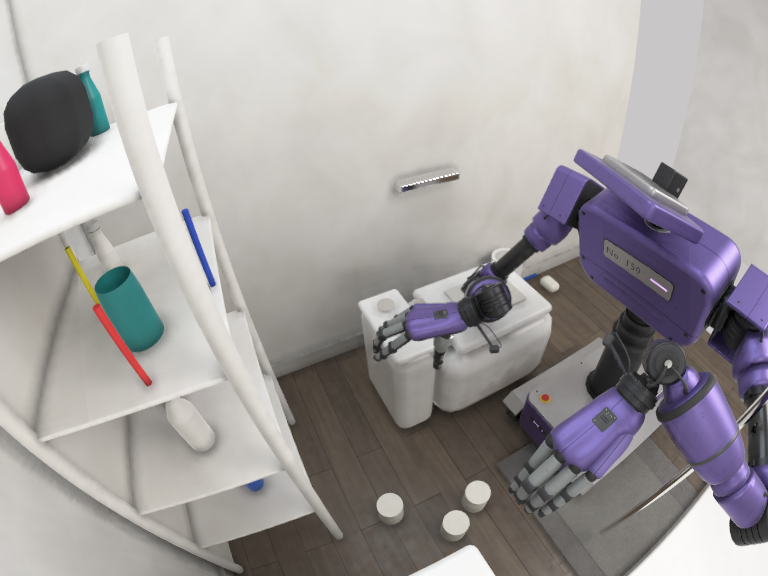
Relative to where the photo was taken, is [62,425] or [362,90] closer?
[62,425]

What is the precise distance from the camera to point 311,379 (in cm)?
192.4

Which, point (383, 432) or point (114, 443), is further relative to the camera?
point (383, 432)

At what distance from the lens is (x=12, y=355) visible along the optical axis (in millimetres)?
480

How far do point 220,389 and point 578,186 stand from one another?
123.2 centimetres

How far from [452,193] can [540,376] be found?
94.0cm

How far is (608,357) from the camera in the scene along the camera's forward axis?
1.283m

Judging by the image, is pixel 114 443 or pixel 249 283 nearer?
pixel 114 443

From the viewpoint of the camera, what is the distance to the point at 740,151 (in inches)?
84.47

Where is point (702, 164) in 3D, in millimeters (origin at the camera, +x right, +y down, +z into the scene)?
(2872, -1114, 2557)

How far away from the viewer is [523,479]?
68.7cm

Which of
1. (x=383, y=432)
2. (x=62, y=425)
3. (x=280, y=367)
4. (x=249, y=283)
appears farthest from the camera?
(x=280, y=367)

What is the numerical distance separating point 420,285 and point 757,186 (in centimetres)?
304.2

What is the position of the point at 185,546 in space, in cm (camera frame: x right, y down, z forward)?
(-58.6, 76.4, 86.7)

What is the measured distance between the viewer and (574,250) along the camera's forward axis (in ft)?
8.231

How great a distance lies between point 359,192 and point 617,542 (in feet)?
5.924

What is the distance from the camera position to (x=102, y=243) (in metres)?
0.748

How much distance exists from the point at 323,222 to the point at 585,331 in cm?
158.7

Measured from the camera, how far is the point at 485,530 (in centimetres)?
129.5

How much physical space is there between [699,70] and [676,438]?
3489mm

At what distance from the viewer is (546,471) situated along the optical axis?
62.2cm

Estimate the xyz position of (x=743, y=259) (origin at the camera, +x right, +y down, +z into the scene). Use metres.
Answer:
(3.219, -0.255, 2.424)

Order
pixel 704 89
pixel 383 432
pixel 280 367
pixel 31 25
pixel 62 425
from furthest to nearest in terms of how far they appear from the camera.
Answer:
pixel 704 89 > pixel 280 367 > pixel 383 432 > pixel 31 25 > pixel 62 425
